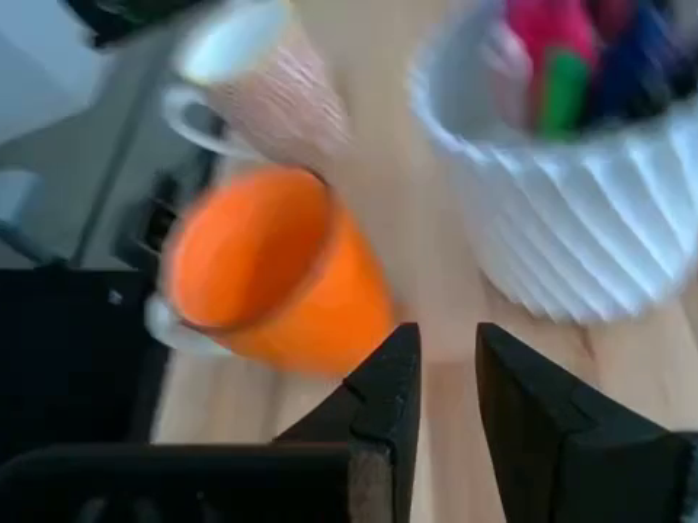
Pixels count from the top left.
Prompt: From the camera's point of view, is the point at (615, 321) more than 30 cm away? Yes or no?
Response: no

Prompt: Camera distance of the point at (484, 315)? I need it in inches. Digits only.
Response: 10.1

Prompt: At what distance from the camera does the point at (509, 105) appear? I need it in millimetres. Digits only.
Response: 166

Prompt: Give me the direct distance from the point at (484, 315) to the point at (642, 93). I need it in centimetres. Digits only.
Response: 14.5

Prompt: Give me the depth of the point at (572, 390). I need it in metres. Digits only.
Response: 0.069

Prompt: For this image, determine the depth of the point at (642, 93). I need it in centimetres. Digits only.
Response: 13.8

